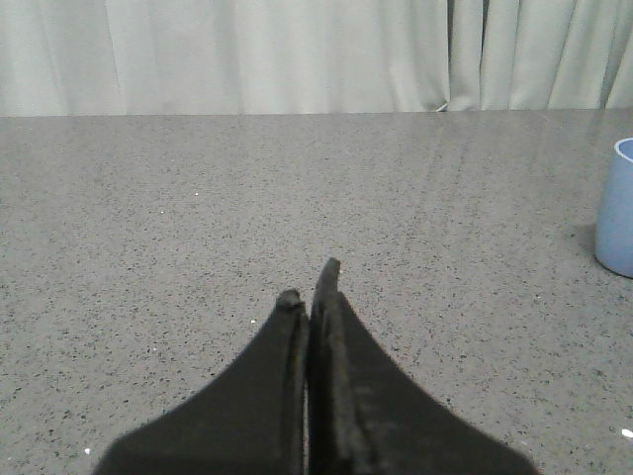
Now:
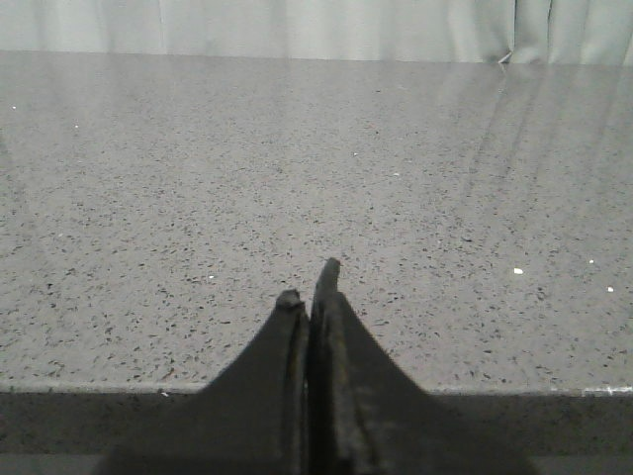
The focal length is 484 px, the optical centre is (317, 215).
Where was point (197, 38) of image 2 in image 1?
[155, 99]
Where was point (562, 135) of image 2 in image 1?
[483, 210]
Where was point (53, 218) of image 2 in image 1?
[42, 350]
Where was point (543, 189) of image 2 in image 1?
[460, 281]
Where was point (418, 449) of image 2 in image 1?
on the gripper
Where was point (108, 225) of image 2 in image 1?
[91, 355]
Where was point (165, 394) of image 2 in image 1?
out of view
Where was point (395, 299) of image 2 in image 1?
hidden
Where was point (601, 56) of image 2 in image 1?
[528, 102]
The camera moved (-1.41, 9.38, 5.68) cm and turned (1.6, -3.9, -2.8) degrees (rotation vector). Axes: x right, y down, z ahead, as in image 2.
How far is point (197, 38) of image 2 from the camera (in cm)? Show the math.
Same point in image 1: (155, 99)
Lens distortion: small
With the camera's turn undone = (155, 99) rotated by (-1.6, 3.9, 2.8) degrees = (197, 109)
Disparity in y = 109 - 38 = 71 px
Pixels from centre = 109 - 215 = -106 px
Depth = (focal length × move down - pixels from centre × move ahead) / disparity = (484 × 9.38 - (-106) × 5.68) / 71 = (4539.92 - (-602.08)) / 71 = 5142 / 71 = 72.4 cm
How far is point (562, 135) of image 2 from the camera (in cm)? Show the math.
Same point in image 1: (483, 210)
Lens distortion: small
With the camera's turn undone = (483, 210) rotated by (-1.6, 3.9, 2.8) degrees = (521, 233)
Disparity in y = 233 - 135 = 98 px
Pixels from centre = 233 - 215 = 18 px
Depth = (focal length × move down - pixels from centre × move ahead) / disparity = (484 × 9.38 - 18 × 5.68) / 98 = (4539.92 - 102.24) / 98 = 4437.68 / 98 = 45.3 cm
